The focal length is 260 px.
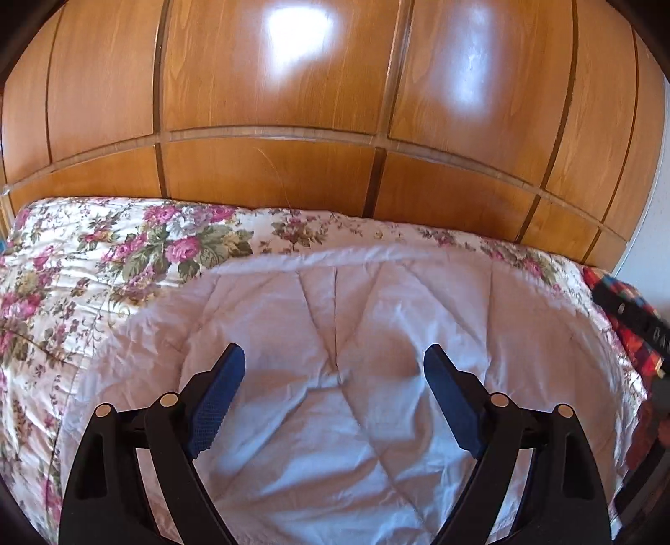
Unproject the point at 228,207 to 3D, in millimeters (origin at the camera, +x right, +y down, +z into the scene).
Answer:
(-180, -125, 407)

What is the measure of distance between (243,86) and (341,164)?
219mm

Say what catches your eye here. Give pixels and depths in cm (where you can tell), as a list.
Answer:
- floral bedspread [104, 268]
- white quilted cloth [355, 301]
- wooden panelled wall [272, 180]: 42.6 cm

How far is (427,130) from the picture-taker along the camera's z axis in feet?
1.22

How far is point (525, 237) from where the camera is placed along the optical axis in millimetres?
518

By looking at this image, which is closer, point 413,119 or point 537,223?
point 413,119

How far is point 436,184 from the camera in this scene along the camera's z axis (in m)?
0.44

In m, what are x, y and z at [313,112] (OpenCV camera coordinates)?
(-0.032, -0.270, 0.354)

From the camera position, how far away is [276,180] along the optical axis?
0.43 m

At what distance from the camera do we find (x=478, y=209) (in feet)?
1.55

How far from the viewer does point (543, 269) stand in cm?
41.9

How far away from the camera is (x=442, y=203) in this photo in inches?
18.22

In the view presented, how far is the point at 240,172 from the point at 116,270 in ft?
0.87

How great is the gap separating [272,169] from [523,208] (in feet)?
1.80

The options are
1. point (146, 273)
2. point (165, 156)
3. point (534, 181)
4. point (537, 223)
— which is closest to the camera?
point (146, 273)

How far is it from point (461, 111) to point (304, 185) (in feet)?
1.05

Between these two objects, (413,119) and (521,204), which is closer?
(413,119)

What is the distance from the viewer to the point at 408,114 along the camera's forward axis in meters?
0.36
